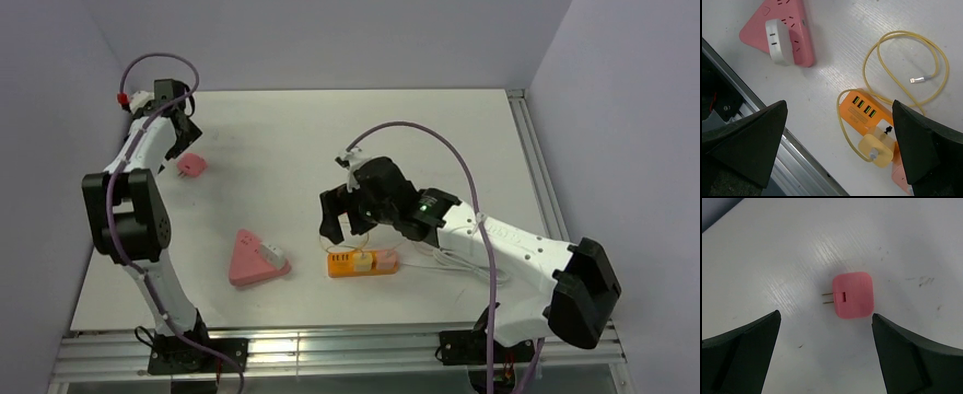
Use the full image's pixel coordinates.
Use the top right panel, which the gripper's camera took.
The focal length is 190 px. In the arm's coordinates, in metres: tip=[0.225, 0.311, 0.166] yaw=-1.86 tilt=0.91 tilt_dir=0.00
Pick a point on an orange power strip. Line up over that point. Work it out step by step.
Orange power strip: at (862, 111)
Spot straight below the gripper: (877, 91)
Error right in the picture ≈ -0.016 m
Error up in the picture ≈ -0.028 m
Picture right, in the arm's axes = (cos(yaw), sin(yaw)) = (cos(-1.86), sin(-1.86)) = (-0.285, -0.958)
Picture up, in the arm's axes = (-sin(yaw), cos(yaw)) = (0.958, -0.285)
Move = error right × picture right + error up × picture up = -0.016 × (-0.285, -0.958) + (-0.028) × (0.958, -0.285) = (-0.022, 0.023) m
New position = tip + move = (0.225, 0.311) + (-0.022, 0.023) = (0.203, 0.334) m
Distance to move = √((-0.022)² + 0.023²) = 0.032 m
Lined up before the move (within 0.02 m)? 0.032 ≥ 0.02, so no
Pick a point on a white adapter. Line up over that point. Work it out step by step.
White adapter: at (779, 40)
Spot straight below the gripper: (877, 91)
Error right in the picture ≈ -0.116 m
Error up in the picture ≈ 0.073 m
Picture right, in the arm's axes = (cos(yaw), sin(yaw)) = (cos(-1.86), sin(-1.86)) = (-0.285, -0.958)
Picture up, in the arm's axes = (-sin(yaw), cos(yaw)) = (0.958, -0.285)
Move = error right × picture right + error up × picture up = -0.116 × (-0.285, -0.958) + 0.073 × (0.958, -0.285) = (0.103, 0.090) m
New position = tip + move = (0.225, 0.311) + (0.103, 0.090) = (0.328, 0.401) m
Distance to move = √(0.103² + 0.090²) = 0.137 m
Lined up before the move (within 0.02 m)? 0.137 ≥ 0.02, so no
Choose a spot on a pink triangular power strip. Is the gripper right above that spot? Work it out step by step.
Pink triangular power strip: at (785, 3)
Spot straight below the gripper: (877, 91)
Error right in the picture ≈ -0.148 m
Error up in the picture ≈ 0.149 m
Picture right, in the arm's axes = (cos(yaw), sin(yaw)) = (cos(-1.86), sin(-1.86)) = (-0.285, -0.958)
Picture up, in the arm's axes = (-sin(yaw), cos(yaw)) = (0.958, -0.285)
Move = error right × picture right + error up × picture up = -0.148 × (-0.285, -0.958) + 0.149 × (0.958, -0.285) = (0.185, 0.099) m
New position = tip + move = (0.225, 0.311) + (0.185, 0.099) = (0.410, 0.410) m
Distance to move = √(0.185² + 0.099²) = 0.210 m
Lined up (within 0.02 m)? 0.210 ≥ 0.02, so no
